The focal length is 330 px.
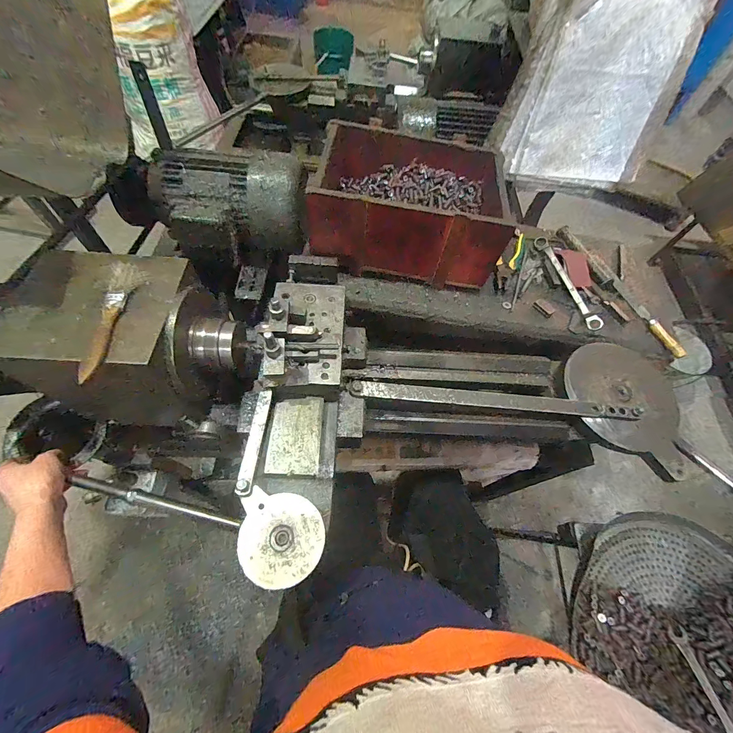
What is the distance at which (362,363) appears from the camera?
0.576m

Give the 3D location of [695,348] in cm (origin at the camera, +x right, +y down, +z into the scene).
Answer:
(150.5, -8.4, 151.8)

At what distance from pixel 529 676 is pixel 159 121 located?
1.079m

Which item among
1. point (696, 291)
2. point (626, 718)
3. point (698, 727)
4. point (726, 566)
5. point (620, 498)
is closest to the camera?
point (626, 718)

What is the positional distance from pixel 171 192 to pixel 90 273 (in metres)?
0.265

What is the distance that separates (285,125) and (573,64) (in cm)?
87.6

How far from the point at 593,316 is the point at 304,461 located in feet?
1.980

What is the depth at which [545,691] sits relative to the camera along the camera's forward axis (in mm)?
208

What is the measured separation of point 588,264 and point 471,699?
0.796 meters

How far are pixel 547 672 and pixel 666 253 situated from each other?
8.679ft

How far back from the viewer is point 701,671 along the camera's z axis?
1.662ft

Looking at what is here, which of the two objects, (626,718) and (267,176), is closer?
(626,718)

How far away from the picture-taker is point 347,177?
725 millimetres

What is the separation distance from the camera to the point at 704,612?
55.1 centimetres

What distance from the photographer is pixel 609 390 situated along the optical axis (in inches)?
21.86

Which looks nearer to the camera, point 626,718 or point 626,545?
point 626,718

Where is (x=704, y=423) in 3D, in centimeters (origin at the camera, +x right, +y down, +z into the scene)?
(159.3, 26.9, 156.1)

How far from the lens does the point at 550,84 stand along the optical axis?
0.620m

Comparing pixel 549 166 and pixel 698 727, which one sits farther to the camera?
pixel 549 166

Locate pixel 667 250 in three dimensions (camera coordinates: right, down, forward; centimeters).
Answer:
(182.6, -70.6, 201.2)

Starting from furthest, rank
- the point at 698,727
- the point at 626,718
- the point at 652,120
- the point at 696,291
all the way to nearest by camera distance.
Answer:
the point at 696,291 → the point at 652,120 → the point at 698,727 → the point at 626,718

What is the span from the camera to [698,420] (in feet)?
5.100

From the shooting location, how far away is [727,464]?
1.483 meters
